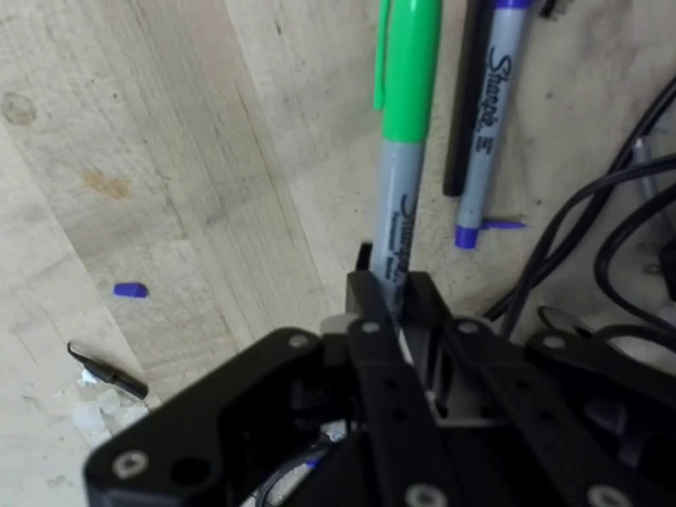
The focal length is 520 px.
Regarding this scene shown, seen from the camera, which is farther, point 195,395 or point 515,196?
point 515,196

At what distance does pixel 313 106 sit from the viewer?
195 millimetres

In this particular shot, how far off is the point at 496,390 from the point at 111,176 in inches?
6.43

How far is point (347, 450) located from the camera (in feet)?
0.296

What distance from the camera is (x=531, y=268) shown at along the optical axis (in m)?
0.230

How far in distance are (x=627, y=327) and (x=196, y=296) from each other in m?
0.197

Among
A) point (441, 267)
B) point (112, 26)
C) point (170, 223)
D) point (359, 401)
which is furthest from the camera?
point (441, 267)

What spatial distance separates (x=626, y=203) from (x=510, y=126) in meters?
0.063

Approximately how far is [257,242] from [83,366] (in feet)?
0.329

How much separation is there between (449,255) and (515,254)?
0.029 metres

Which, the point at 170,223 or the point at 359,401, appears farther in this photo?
the point at 170,223

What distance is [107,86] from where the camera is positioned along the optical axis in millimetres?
183

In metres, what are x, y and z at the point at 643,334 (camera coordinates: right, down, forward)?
(0.139, 0.037, 0.248)

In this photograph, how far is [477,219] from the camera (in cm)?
21.4

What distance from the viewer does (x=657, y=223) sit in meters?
0.233

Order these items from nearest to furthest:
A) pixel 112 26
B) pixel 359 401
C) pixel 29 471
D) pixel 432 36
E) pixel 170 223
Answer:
pixel 359 401
pixel 432 36
pixel 112 26
pixel 170 223
pixel 29 471

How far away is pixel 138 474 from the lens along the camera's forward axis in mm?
79

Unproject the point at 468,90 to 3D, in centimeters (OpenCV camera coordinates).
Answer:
(4.7, -6.0, 19.3)

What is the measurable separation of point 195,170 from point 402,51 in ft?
0.318

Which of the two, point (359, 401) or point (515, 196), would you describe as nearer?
point (359, 401)

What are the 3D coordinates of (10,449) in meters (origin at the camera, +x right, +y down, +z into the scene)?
(-0.165, 0.099, 0.248)

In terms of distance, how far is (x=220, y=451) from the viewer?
0.088 meters

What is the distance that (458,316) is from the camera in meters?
0.137
